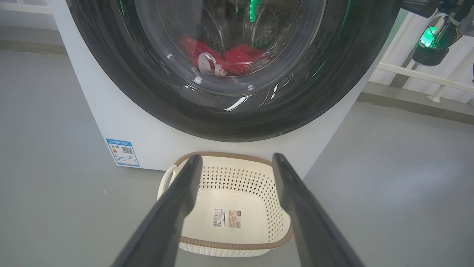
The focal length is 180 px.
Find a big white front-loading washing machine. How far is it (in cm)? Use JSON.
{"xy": [232, 76], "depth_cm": 43.3}
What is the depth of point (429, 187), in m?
0.75
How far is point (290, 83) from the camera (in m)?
0.34
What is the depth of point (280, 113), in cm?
35.9
